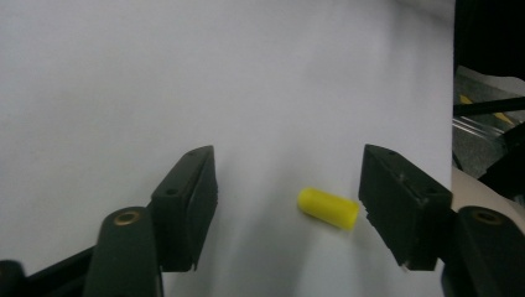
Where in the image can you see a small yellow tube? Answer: (328, 208)
